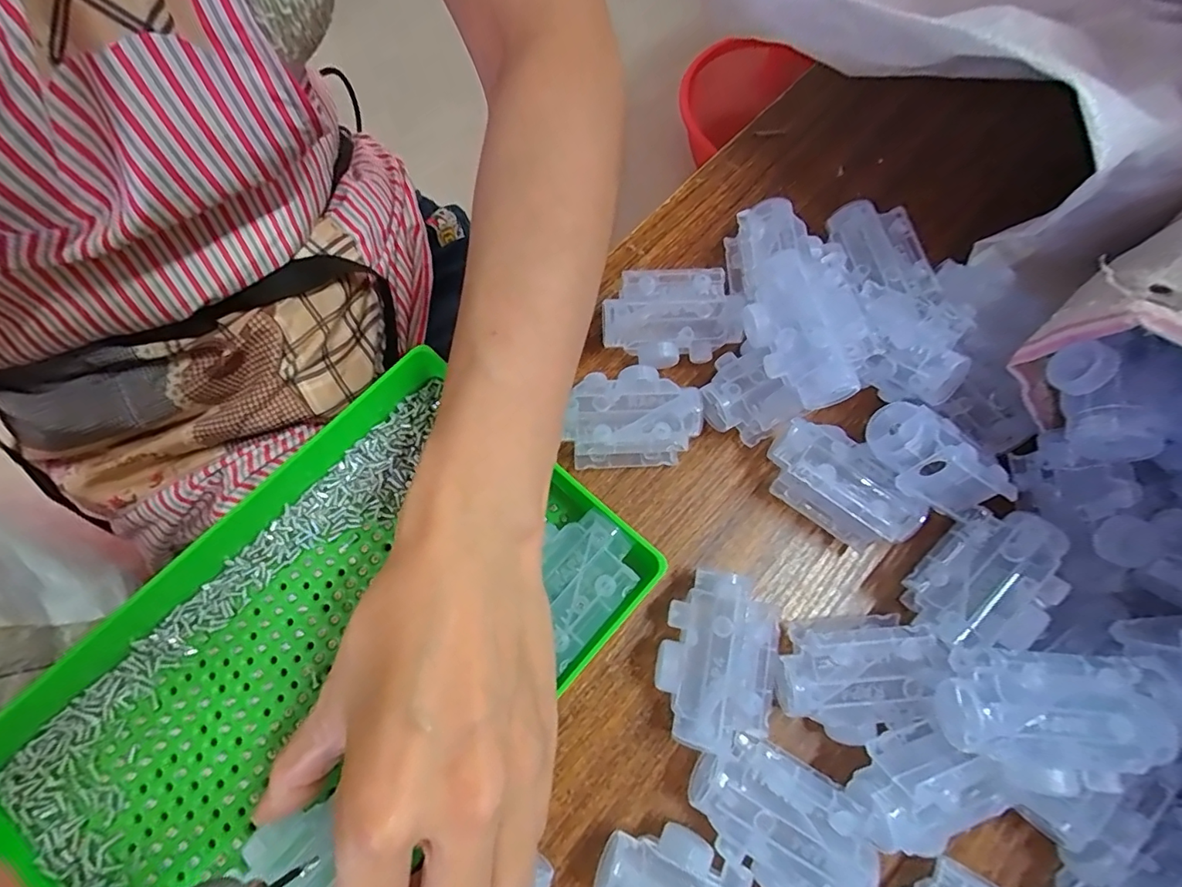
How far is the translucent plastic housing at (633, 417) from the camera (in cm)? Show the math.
Opposite edges: (565, 418), (703, 418)
True size: about 6.7 cm
Size in pixels = 703 - 565 = 138 px
Focal length: about 520 px
Distance from the camera = focal length * true size / size in pixels = 520 * 6.7 / 138 = 25.2 cm
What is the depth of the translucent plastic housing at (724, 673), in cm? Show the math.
Opposite edges: (728, 572), (709, 753)
True size: about 7.8 cm
Size in pixels = sqrt((728 - 709)^2 + (753 - 572)^2) = 182 px
Distance from the camera = focal length * true size / size in pixels = 520 * 7.8 / 182 = 22.3 cm
